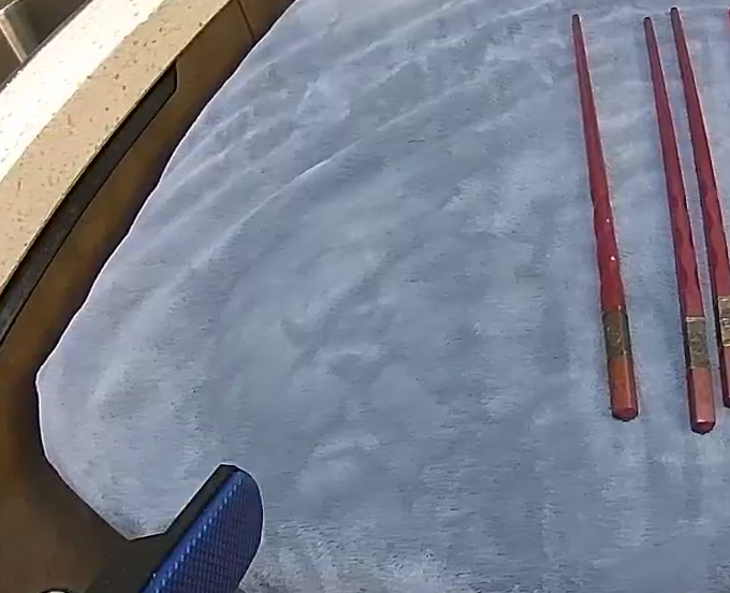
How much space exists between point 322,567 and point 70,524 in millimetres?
238

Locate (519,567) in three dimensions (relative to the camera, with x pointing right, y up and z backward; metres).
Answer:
(0.042, -0.080, -0.180)

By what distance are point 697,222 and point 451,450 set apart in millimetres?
128

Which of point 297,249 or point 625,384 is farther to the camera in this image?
point 297,249

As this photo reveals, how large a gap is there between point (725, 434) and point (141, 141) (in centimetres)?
37.3

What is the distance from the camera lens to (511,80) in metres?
0.316

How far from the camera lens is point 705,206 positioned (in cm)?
23.0

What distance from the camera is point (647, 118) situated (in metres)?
0.271

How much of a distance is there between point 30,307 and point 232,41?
0.263 m

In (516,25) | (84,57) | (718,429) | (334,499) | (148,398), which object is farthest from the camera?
(84,57)

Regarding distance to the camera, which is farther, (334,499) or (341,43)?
(341,43)

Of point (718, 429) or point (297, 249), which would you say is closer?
point (718, 429)

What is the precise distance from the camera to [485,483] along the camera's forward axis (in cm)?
19.9

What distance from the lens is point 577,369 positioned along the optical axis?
0.691ft

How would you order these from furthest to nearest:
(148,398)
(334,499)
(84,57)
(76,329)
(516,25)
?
(84,57)
(516,25)
(76,329)
(148,398)
(334,499)

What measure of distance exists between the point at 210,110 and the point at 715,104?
0.945 ft

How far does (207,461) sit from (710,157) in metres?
0.237

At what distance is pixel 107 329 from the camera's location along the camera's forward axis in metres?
0.296

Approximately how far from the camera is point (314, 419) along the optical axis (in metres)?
0.235

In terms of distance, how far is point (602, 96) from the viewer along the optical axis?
0.949 ft

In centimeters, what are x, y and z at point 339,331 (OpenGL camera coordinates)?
(-1.0, -1.3, -25.5)

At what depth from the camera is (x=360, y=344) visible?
0.815 feet

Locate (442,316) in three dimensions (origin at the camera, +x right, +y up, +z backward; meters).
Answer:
(0.029, -0.007, -0.242)
